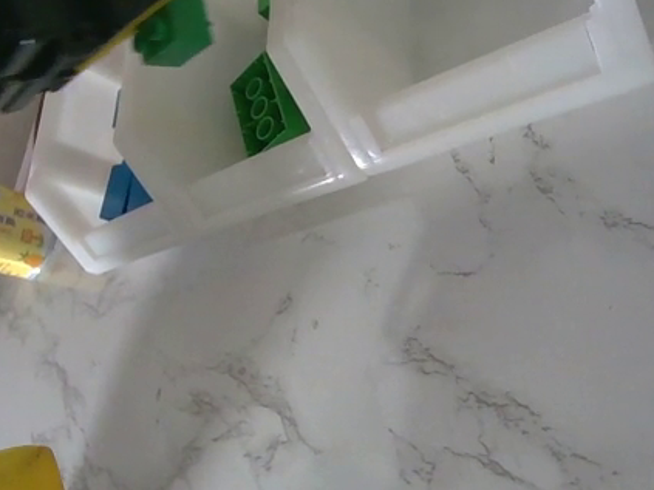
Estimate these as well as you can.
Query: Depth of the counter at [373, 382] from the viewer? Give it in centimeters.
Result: 26.7
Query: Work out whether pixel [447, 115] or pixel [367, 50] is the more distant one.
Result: pixel [367, 50]
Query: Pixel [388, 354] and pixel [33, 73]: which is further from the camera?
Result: pixel [388, 354]
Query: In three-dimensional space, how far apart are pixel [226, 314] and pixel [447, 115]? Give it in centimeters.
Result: 18.5
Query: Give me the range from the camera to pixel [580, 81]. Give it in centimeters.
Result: 19.7
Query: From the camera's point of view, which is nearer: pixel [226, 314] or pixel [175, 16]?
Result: pixel [175, 16]
